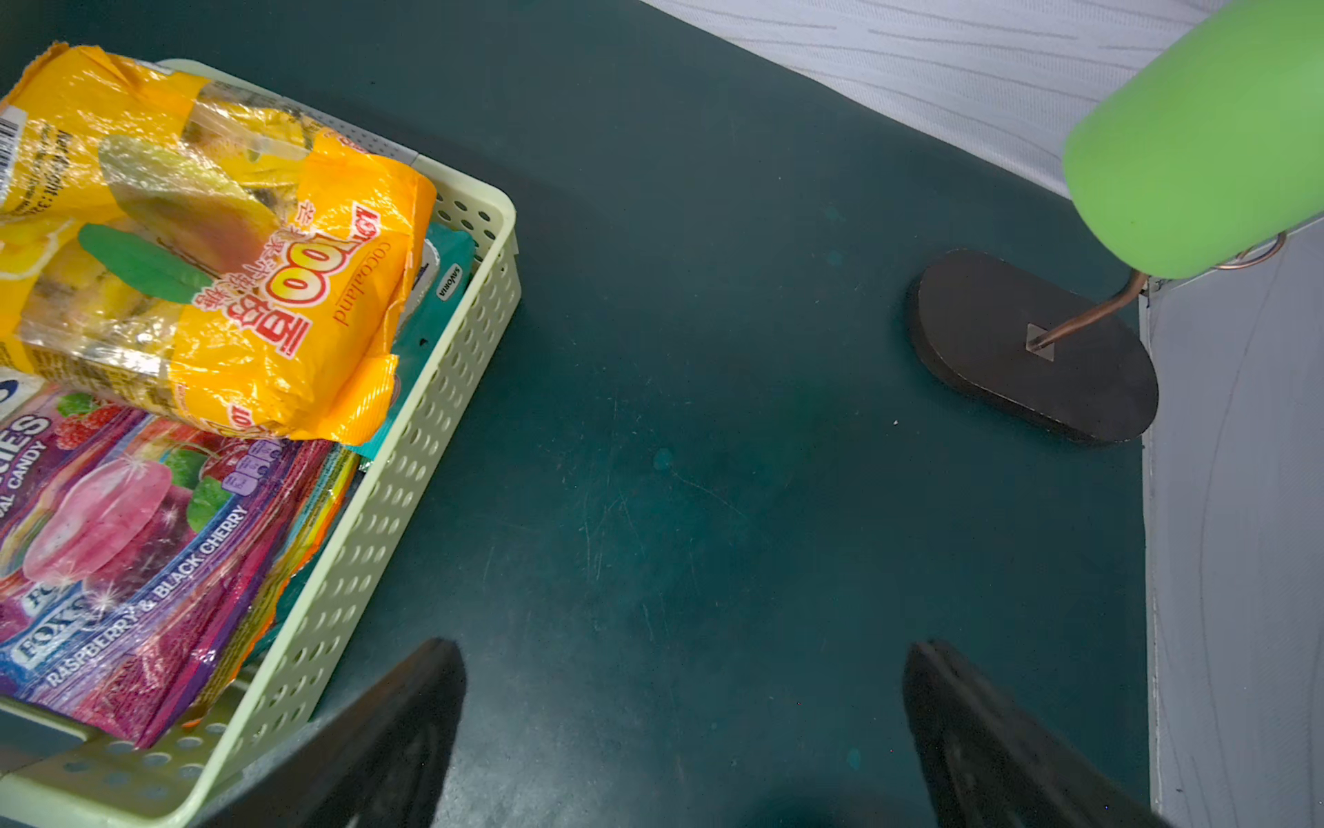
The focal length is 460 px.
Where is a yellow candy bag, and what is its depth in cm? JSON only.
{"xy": [215, 236], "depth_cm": 20.6}
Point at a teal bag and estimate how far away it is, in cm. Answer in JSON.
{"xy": [446, 263], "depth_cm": 28.4}
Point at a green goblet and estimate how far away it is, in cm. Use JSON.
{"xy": [1205, 143], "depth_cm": 17.4}
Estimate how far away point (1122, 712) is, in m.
0.336
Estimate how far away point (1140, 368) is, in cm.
41.1
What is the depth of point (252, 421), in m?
0.199
